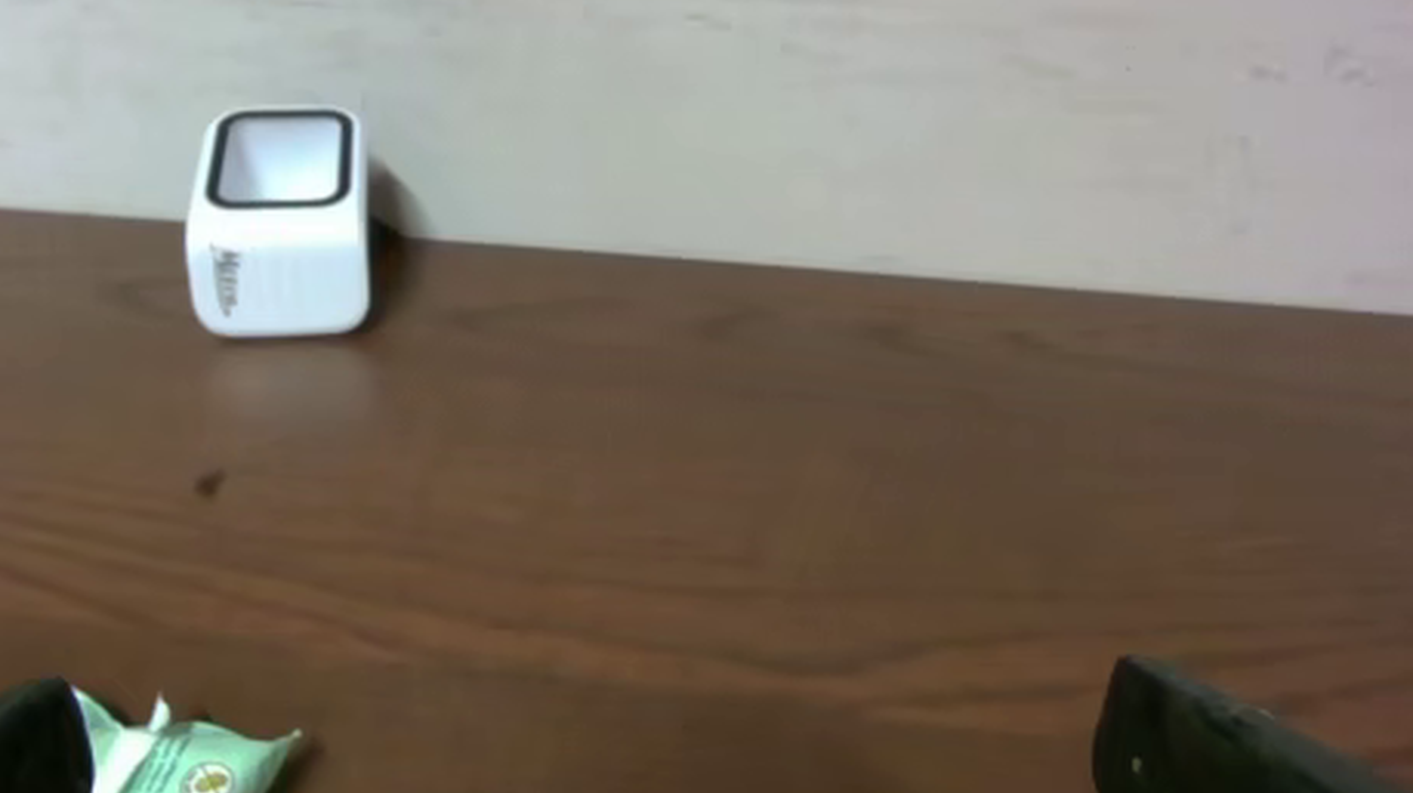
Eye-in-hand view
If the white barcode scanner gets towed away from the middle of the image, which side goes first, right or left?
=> left
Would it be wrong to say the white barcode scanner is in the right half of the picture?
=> yes
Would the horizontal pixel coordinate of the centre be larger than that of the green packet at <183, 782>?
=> yes
